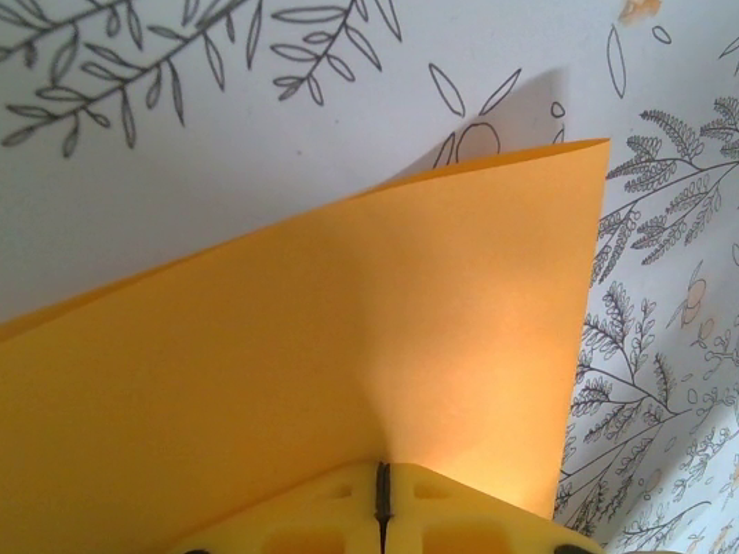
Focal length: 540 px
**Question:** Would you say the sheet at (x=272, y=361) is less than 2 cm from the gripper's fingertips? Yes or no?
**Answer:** no

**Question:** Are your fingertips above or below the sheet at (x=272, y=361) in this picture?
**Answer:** below

